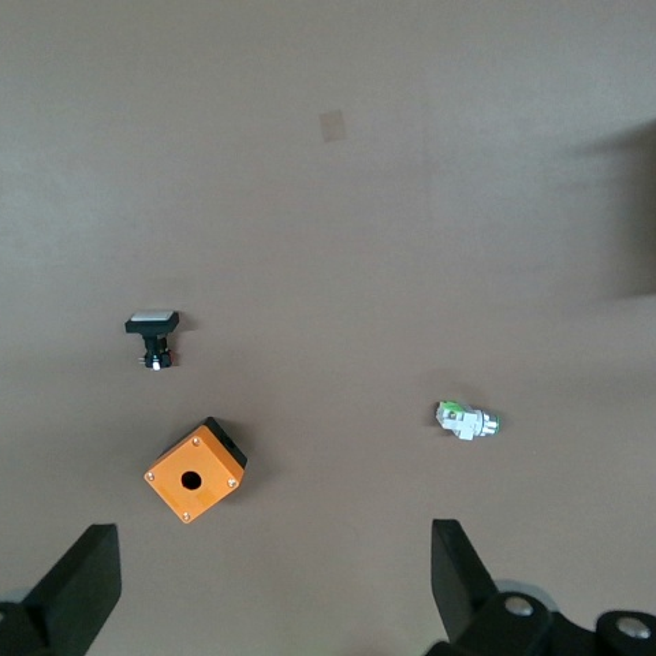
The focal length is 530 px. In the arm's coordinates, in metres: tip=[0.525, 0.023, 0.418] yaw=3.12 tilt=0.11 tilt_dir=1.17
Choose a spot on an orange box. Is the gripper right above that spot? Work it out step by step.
Orange box: at (200, 470)
Spot straight below the gripper: (318, 315)
Offset right in the image ~ -0.124 m
Offset up in the image ~ -0.151 m
Image right, in the arm's axes = (cos(yaw), sin(yaw)) = (cos(3.12), sin(3.12)) = (-1.000, 0.022)
Image up, in the arm's axes = (-sin(yaw), cos(yaw)) = (-0.022, -1.000)
Move = offset right * image right + offset up * image up = -0.124 * (-1.000, 0.022) + (-0.151) * (-0.022, -1.000) = (0.127, 0.148) m
New position = tip + move = (0.525, 0.023) + (0.127, 0.148) = (0.652, 0.171) m
Distance to move = sqrt(0.127**2 + 0.148**2) = 0.195 m
Lined up (within 0.02 m)? 0.195 >= 0.02, so no
